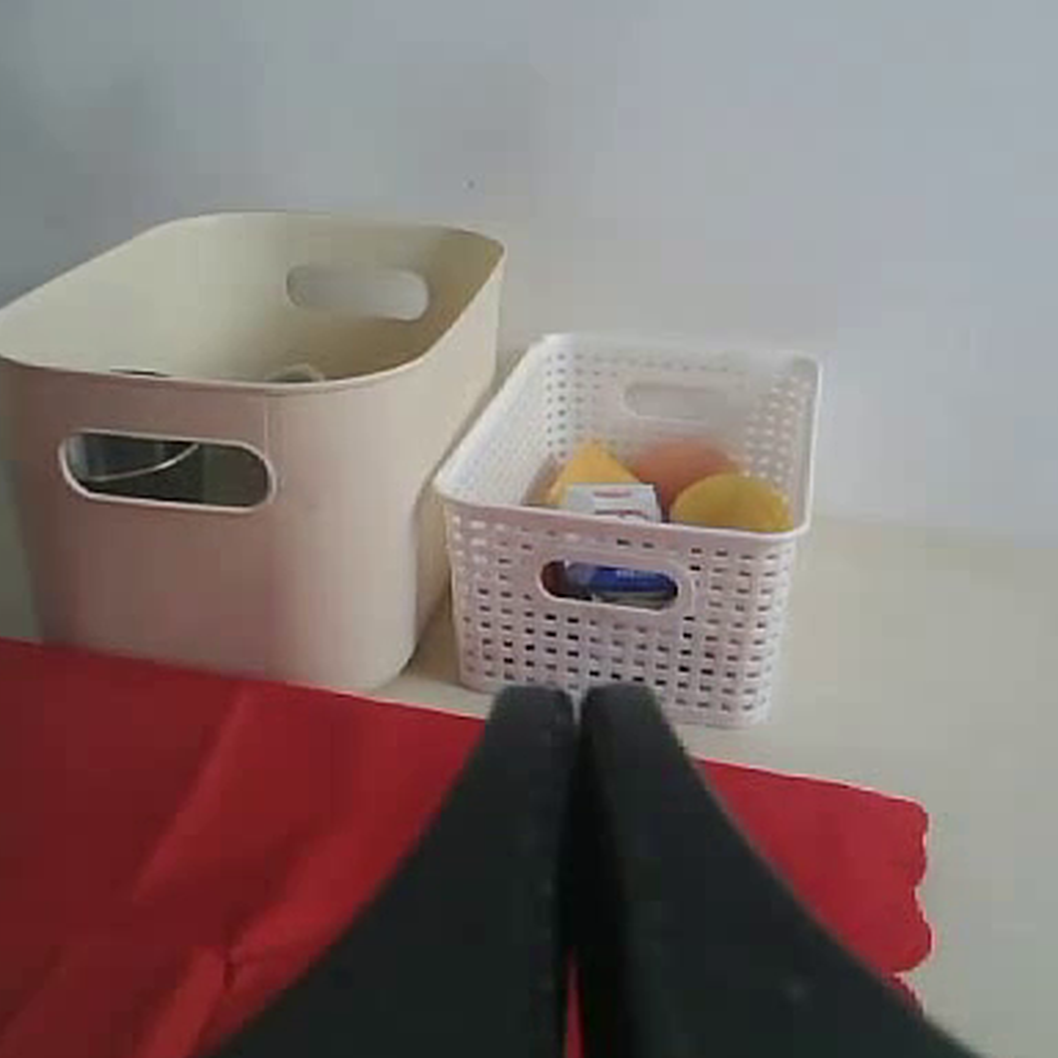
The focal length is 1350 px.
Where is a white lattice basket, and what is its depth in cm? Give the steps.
Pixel: (703, 651)
Endpoints: (447, 509), (798, 544)
Apparent size = sqrt((798 - 447)^2 + (544 - 509)^2) = 353 px
True size: about 13.3 cm
Distance from the camera = focal length * true size / apparent size = 1350 * 13.3 / 353 = 50.9 cm
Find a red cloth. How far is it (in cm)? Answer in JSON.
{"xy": [6, 874], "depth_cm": 43.8}
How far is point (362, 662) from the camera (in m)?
0.542
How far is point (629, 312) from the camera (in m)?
0.702
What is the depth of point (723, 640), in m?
0.522
